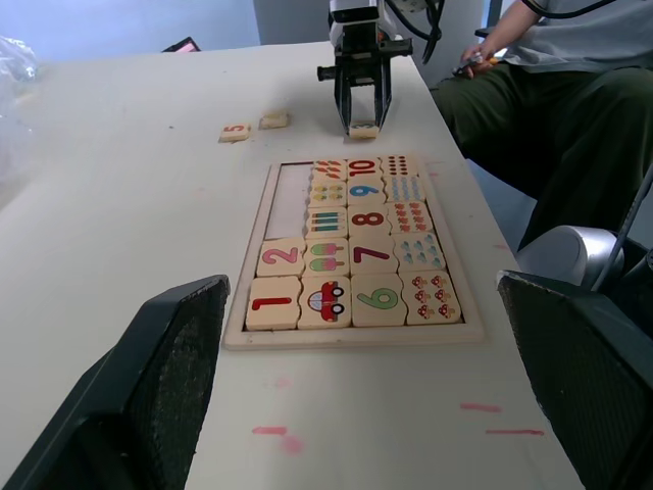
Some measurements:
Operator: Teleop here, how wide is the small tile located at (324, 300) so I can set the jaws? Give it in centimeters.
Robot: roughly 2.7 centimeters
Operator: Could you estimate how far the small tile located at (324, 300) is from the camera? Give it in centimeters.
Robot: The depth is 21.8 centimeters.
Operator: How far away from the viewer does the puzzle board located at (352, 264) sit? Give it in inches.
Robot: Its depth is about 9.4 inches.
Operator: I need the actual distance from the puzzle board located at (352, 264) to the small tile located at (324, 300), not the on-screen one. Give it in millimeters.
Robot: Estimated: 32 millimeters.
